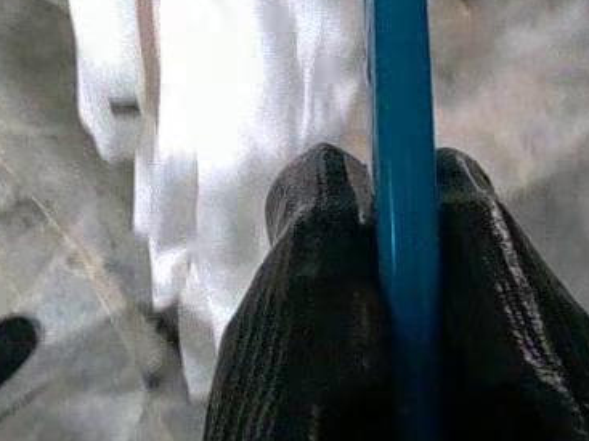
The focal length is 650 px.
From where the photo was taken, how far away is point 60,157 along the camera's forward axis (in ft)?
2.968

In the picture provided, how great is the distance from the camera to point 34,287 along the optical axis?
844 mm

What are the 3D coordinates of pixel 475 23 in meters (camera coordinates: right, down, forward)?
(0.280, -0.304, 0.964)

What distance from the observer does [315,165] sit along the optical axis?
7.9 centimetres

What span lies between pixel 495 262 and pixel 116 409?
0.789 m

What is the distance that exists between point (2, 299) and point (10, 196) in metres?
0.138

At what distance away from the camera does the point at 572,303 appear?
0.064m

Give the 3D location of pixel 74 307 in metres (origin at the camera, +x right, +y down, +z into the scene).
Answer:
(-0.269, 0.105, 0.834)

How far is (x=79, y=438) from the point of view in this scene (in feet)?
2.562

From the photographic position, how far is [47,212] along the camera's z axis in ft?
2.883

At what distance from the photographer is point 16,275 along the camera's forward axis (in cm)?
85.1

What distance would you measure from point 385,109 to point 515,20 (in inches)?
39.44

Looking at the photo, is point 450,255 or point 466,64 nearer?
point 450,255

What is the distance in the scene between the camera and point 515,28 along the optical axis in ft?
3.140

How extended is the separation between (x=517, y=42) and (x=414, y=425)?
98.7 cm

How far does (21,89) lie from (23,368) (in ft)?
1.290

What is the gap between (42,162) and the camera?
2.966 ft

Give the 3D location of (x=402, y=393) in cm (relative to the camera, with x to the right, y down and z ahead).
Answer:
(1.0, 1.6, 6.2)

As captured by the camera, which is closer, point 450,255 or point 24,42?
point 450,255
